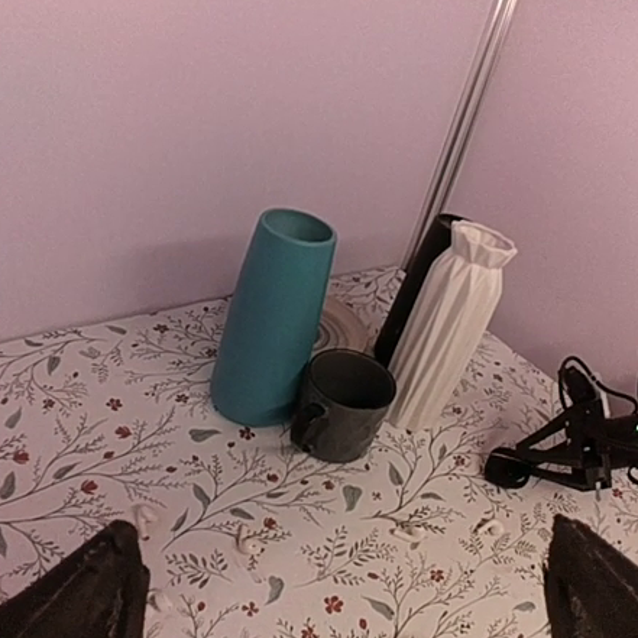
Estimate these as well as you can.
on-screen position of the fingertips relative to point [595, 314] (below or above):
Below
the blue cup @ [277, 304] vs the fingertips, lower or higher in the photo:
Higher
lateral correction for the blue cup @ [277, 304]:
Left
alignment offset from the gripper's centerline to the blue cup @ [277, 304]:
59mm to the left, 96mm down
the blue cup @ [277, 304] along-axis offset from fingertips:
321mm
